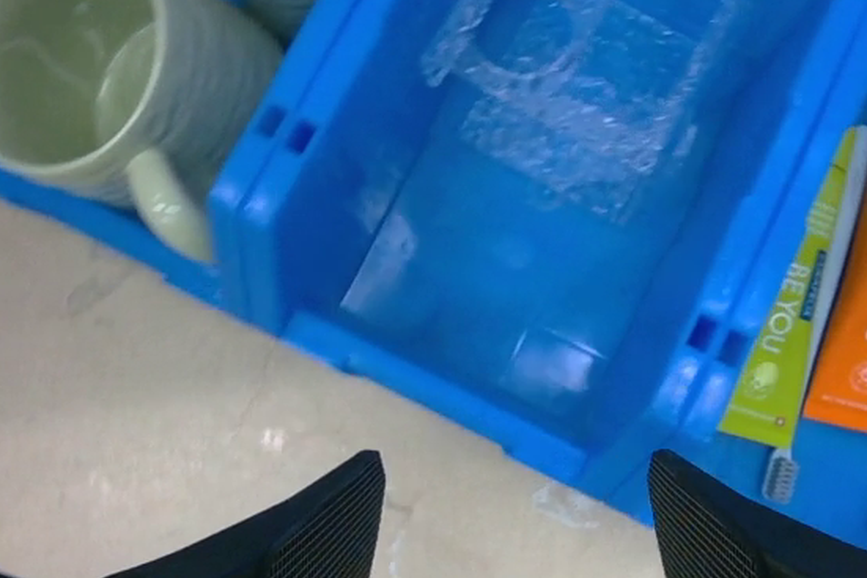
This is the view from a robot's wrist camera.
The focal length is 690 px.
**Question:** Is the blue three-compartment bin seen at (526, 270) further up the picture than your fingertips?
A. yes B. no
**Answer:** A. yes

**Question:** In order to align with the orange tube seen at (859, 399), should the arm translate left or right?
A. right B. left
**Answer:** A. right

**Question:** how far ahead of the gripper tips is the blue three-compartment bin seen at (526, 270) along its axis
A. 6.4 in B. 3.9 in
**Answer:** A. 6.4 in

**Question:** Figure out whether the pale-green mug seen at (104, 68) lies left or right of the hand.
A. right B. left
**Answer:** B. left

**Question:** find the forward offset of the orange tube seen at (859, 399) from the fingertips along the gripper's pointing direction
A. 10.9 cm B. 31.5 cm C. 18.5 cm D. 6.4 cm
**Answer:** A. 10.9 cm

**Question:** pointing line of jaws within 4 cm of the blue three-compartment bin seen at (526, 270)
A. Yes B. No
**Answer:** B. No

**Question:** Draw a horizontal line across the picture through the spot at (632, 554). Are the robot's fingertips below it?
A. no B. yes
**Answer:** A. no

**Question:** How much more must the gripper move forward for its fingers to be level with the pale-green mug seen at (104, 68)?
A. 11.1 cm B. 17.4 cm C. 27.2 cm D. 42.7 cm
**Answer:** B. 17.4 cm

